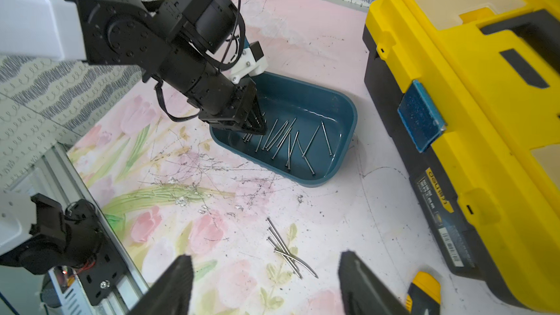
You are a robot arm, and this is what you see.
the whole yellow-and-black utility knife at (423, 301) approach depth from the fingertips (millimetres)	100
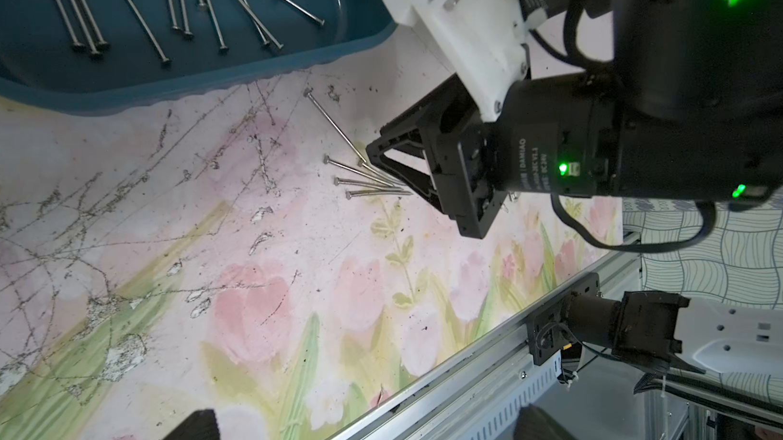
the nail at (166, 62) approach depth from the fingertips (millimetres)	162
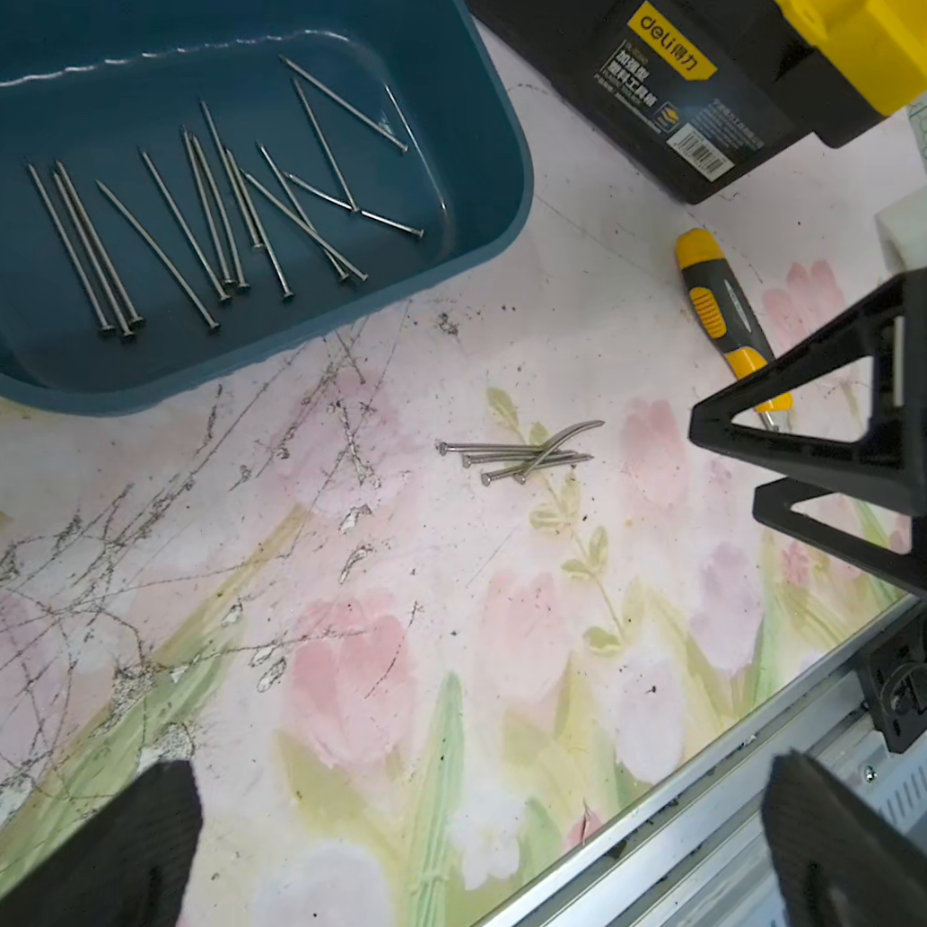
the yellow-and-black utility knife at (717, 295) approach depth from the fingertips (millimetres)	341
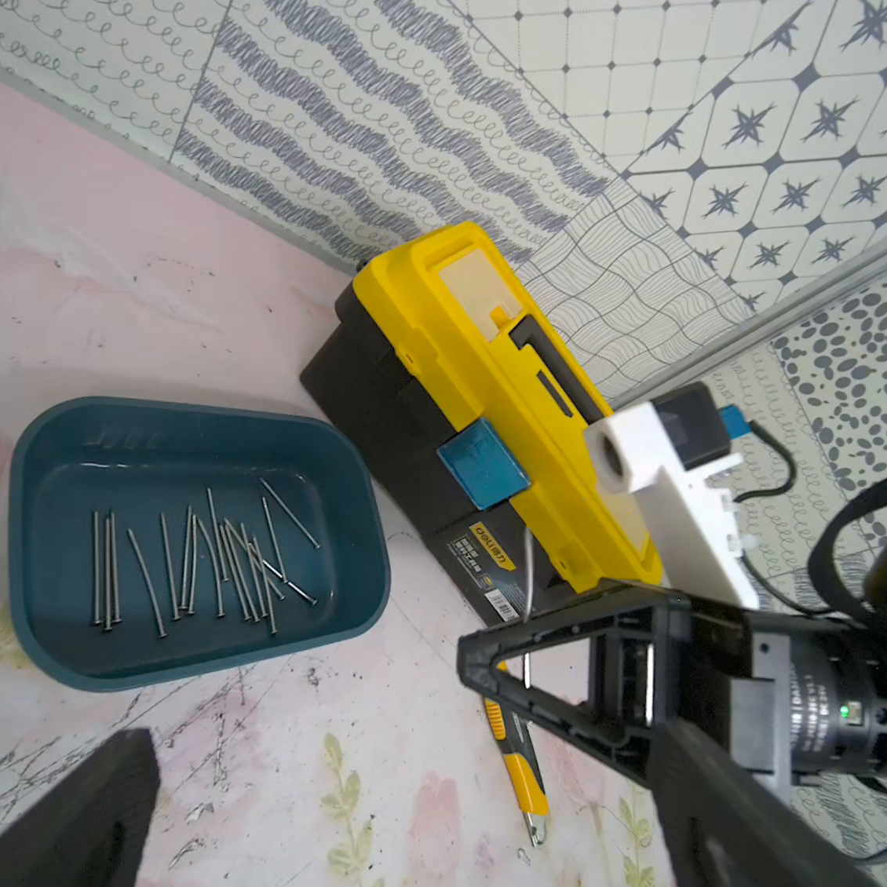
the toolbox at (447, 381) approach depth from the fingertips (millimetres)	337
